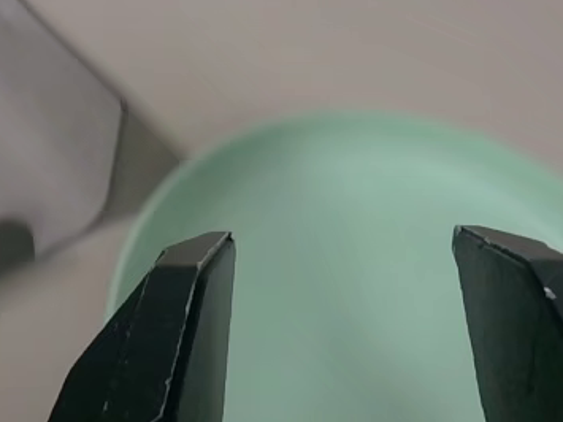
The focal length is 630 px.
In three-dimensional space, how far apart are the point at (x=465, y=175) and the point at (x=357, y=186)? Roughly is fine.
The segment joining the point at (x=465, y=175) and the point at (x=357, y=186) has a length of 0.05 metres.
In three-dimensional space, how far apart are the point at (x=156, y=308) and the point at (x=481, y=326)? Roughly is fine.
The segment joining the point at (x=156, y=308) and the point at (x=481, y=326) has a length of 0.05 metres.
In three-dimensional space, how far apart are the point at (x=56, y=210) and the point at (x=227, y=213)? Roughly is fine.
The segment joining the point at (x=56, y=210) and the point at (x=227, y=213) has a length of 0.06 metres.
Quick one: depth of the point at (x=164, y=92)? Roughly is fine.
The point at (x=164, y=92) sits 0.26 metres from the camera.
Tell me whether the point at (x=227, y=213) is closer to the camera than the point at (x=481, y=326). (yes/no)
no
